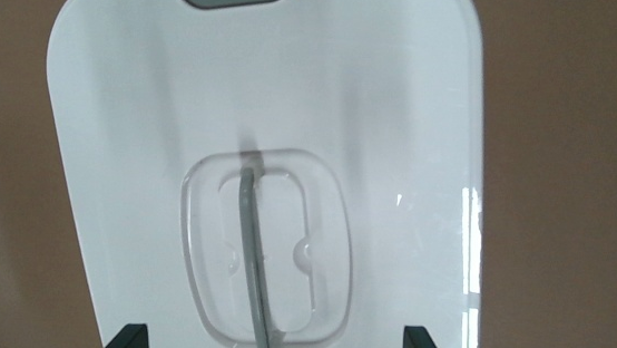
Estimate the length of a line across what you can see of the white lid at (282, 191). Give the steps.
Real size ≈ 23.5 cm
Edges: (69, 191), (482, 191)
Size in the image = 482 − 69 = 413 px
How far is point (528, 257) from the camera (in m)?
0.378
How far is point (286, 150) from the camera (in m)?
0.234
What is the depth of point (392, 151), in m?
0.225
